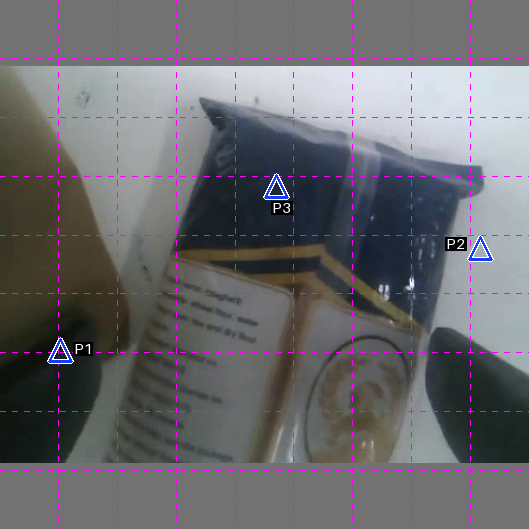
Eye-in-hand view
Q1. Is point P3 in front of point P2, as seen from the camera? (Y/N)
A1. Y

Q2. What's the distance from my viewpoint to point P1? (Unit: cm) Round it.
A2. 10

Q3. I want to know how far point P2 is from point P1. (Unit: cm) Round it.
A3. 13

